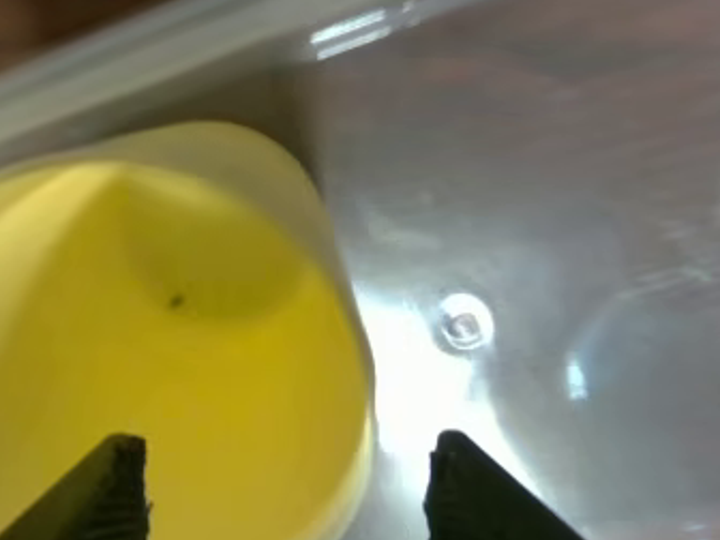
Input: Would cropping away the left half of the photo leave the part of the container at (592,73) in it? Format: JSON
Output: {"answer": "yes"}
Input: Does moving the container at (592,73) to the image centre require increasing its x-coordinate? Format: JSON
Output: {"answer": "no"}
